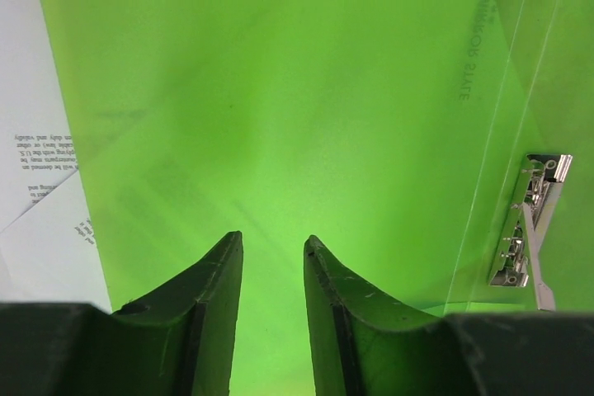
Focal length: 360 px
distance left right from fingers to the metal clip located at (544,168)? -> I'd say 17.2 centimeters to the right.
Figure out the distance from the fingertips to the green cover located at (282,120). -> Approximately 8.3 centimeters.
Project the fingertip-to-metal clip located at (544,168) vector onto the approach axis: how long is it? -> It's 7.6 centimeters.
